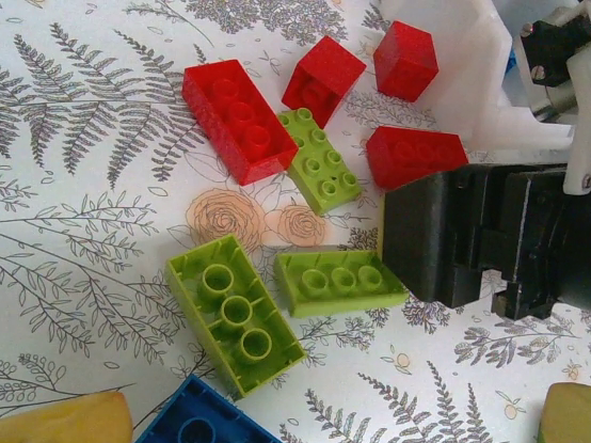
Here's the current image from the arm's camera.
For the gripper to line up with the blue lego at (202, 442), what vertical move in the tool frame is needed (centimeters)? 5.6 down
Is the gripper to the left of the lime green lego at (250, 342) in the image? No
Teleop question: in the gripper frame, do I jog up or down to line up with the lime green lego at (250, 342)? down
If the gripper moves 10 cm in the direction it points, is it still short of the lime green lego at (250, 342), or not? No
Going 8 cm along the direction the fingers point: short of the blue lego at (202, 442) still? No
